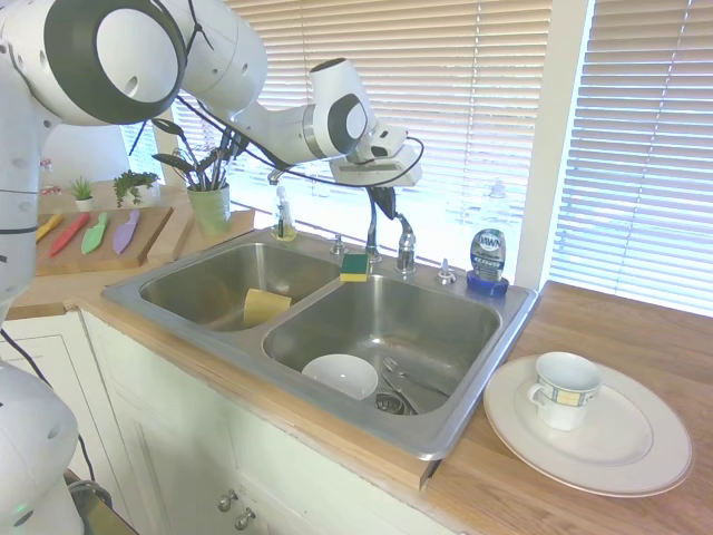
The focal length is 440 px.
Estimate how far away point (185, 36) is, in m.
0.438
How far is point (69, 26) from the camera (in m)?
0.319
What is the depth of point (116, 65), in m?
0.335
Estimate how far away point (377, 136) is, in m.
0.795
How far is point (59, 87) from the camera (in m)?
0.348
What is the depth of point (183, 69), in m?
0.393
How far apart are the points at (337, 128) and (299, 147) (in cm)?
7.7
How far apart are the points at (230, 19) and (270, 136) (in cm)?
25.5
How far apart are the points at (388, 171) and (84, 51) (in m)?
0.573
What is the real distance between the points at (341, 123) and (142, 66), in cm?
37.3
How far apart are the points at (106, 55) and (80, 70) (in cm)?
2.2
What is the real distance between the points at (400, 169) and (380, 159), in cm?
4.2
